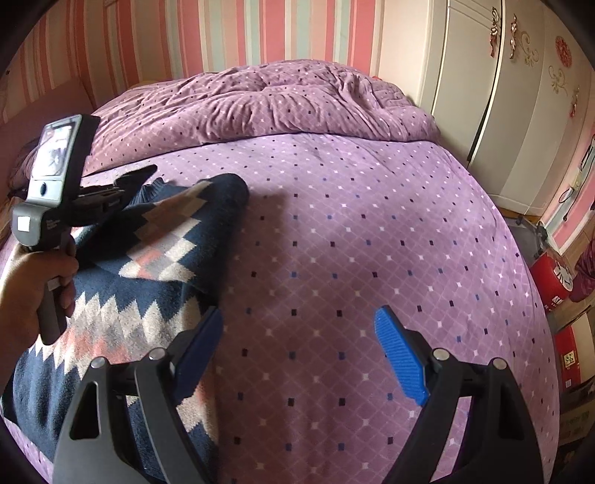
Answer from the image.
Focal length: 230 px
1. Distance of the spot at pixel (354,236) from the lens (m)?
0.323 m.
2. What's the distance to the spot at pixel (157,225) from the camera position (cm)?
31.8 cm.
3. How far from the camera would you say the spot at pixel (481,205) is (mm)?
366 mm.
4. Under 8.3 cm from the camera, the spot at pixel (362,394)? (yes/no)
No.
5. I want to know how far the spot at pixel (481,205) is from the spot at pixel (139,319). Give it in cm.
63.2 cm.
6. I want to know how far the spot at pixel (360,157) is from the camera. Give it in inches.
18.9 in.
